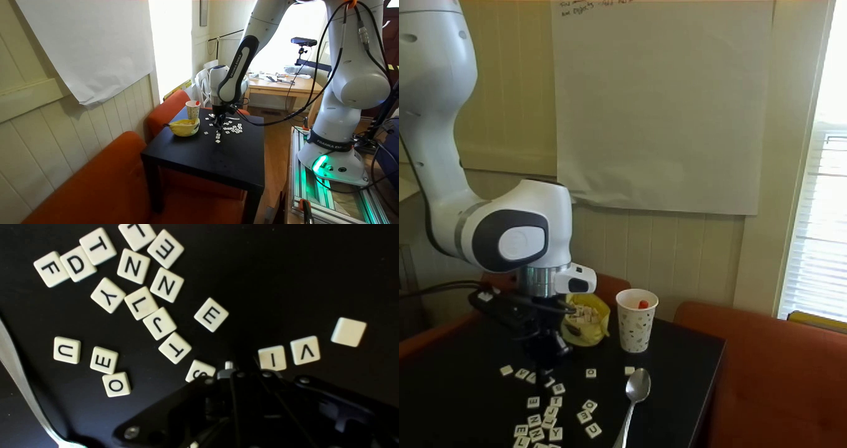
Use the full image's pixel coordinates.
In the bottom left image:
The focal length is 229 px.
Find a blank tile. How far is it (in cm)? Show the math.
Position in the image: (348, 332)
Endpoints: (334, 329), (363, 335)
Size in pixels = sqrt((363 - 334)^2 + (335 - 329)^2) = 30 px
Physical size ≈ 2.1 cm
Depth = focal length * physical size / size in pixels = 229 * 2.1 / 30 = 16.0 cm
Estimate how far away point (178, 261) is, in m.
0.158
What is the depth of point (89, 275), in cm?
16.3
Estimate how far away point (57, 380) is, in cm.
18.6
